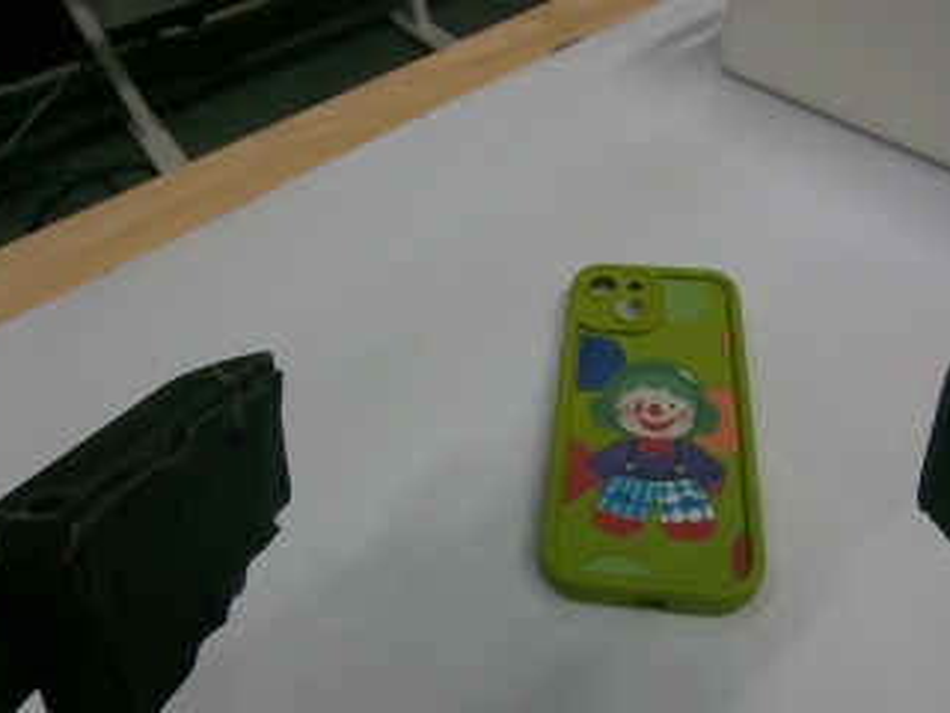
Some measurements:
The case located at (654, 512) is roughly 2.9 in across.
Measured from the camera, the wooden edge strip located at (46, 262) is 14.5 in away.
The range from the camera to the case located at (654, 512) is 8.9 in.
